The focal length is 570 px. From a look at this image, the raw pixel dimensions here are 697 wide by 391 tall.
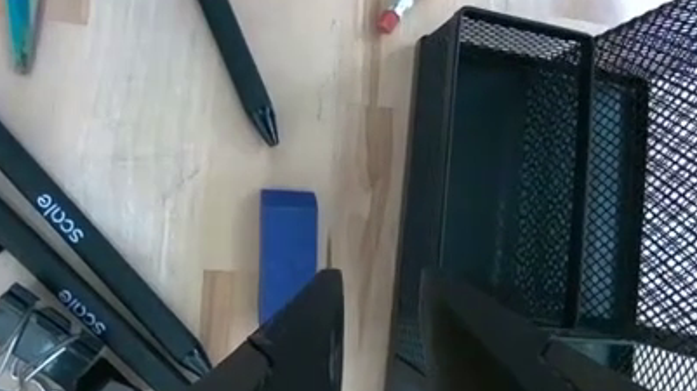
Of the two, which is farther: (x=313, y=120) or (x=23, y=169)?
(x=313, y=120)

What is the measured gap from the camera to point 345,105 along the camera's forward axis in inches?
8.25

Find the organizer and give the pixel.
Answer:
[656,172]

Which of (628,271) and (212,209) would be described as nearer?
(212,209)

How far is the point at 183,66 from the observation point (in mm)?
194

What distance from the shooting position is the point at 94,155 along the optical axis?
0.609 feet

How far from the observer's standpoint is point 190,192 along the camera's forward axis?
193mm

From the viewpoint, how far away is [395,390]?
0.208 metres

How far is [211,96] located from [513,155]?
0.388 feet

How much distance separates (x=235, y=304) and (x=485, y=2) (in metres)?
0.151

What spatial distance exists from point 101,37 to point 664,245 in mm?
214

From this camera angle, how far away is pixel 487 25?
194 millimetres

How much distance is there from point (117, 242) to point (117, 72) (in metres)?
0.057

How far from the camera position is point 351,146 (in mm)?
210

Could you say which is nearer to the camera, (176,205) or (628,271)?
(176,205)

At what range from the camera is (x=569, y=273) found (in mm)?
199

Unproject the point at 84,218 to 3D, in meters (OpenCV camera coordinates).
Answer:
(-0.083, 0.007, 0.177)

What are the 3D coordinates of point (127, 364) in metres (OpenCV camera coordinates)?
(-0.071, 0.054, 0.179)
